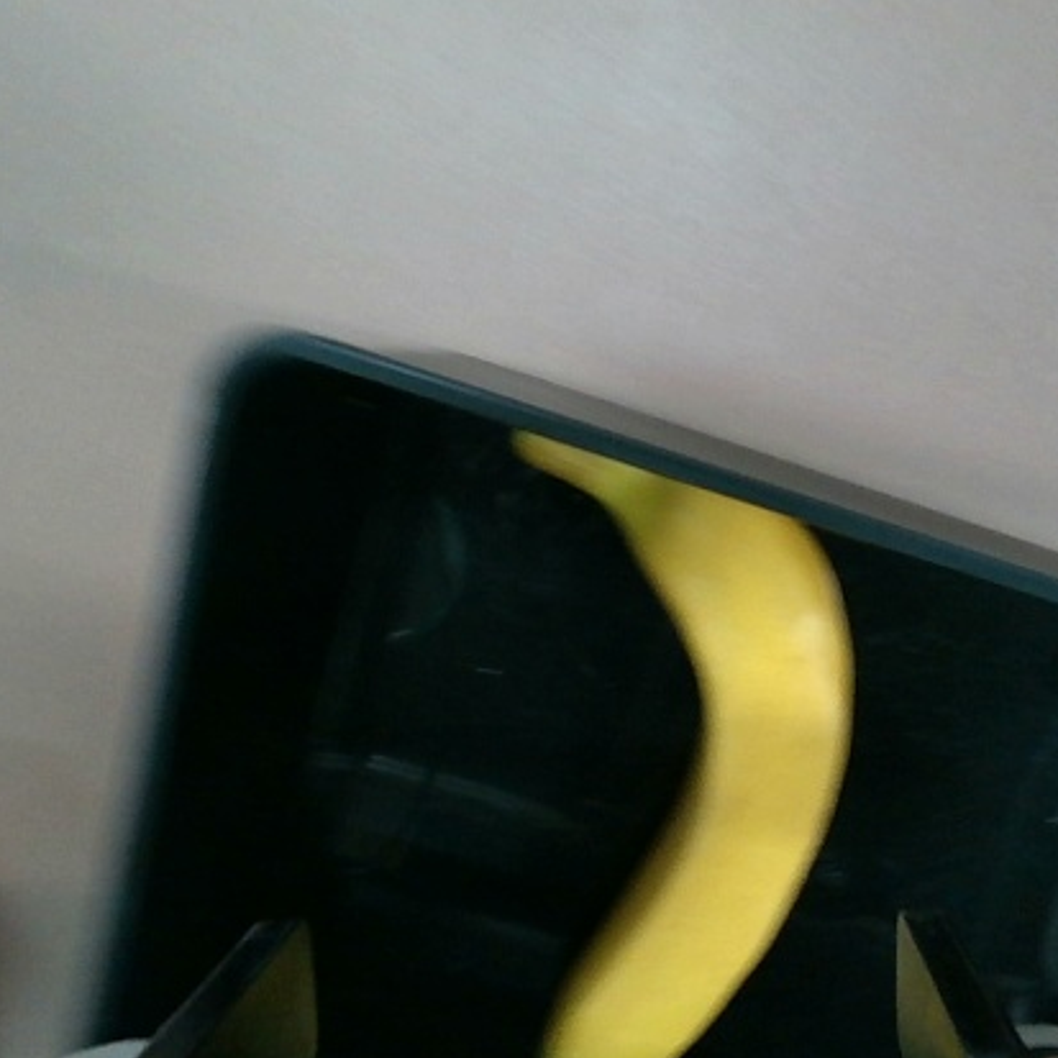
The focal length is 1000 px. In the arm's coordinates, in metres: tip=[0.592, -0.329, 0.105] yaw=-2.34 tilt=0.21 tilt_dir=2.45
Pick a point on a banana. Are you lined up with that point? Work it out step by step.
Banana: pixel (731, 785)
Spot straight below the gripper: (628, 667)
Error right in the picture ≈ 0.026 m
Error up in the picture ≈ -0.018 m
Picture right, in the arm's axes = (cos(yaw), sin(yaw)) = (cos(-2.34), sin(-2.34)) = (-0.696, -0.718)
Picture up, in the arm's axes = (-sin(yaw), cos(yaw)) = (0.718, -0.696)
Move = error right × picture right + error up × picture up = 0.026 × (-0.696, -0.718) + (-0.018) × (0.718, -0.696) = (-0.031, -0.006) m
New position = tip + move = (0.592, -0.329) + (-0.031, -0.006) = (0.561, -0.335) m
Distance to move = √((-0.031)² + (-0.006)²) = 0.032 m
Lined up (within 0.02 m)? 0.032 ≥ 0.02, so no
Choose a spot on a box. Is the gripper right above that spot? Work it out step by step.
Box: pixel (359, 705)
Spot straight below the gripper: (628, 667)
Error right in the picture ≈ -0.074 m
Error up in the picture ≈ -0.009 m
Picture right, in the arm's axes = (cos(yaw), sin(yaw)) = (cos(-2.34), sin(-2.34)) = (-0.696, -0.718)
Picture up, in the arm's axes = (-sin(yaw), cos(yaw)) = (0.718, -0.696)
Move = error right × picture right + error up × picture up = -0.074 × (-0.696, -0.718) + (-0.009) × (0.718, -0.696) = (0.045, 0.059) m
New position = tip + move = (0.592, -0.329) + (0.045, 0.059) = (0.637, -0.270) m
Distance to move = √(0.045² + 0.059²) = 0.074 m
Lined up (within 0.02 m)? 0.074 ≥ 0.02, so no
